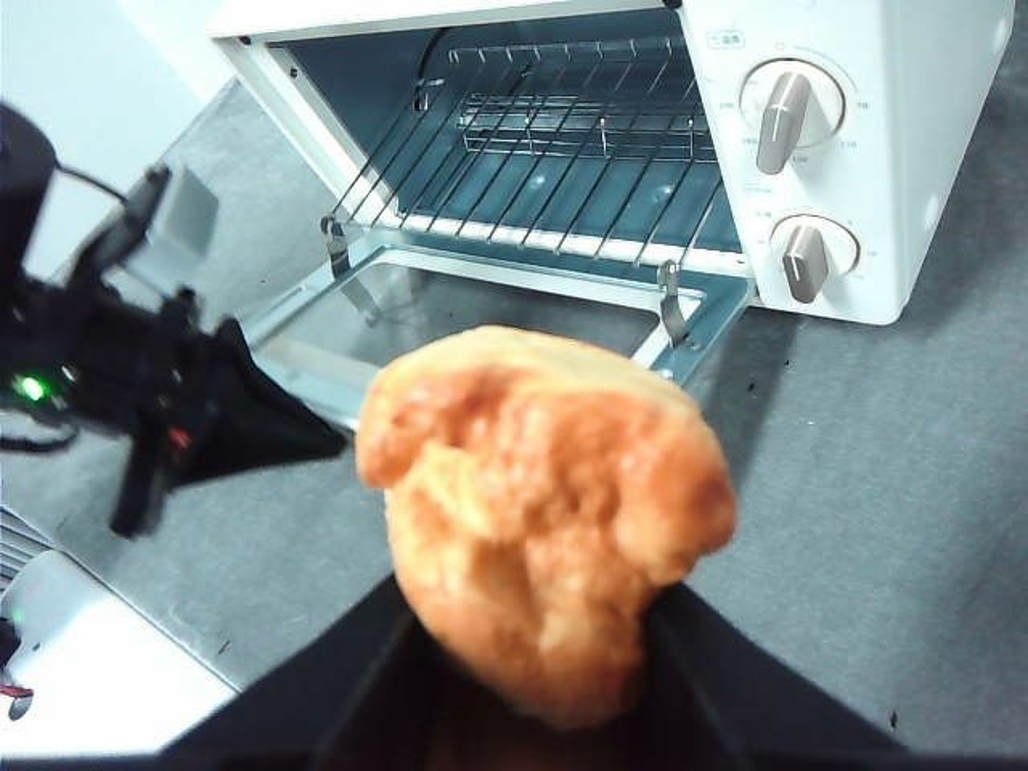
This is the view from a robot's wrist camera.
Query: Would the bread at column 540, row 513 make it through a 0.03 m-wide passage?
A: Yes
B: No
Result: B: No
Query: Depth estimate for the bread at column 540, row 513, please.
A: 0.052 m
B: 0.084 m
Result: B: 0.084 m
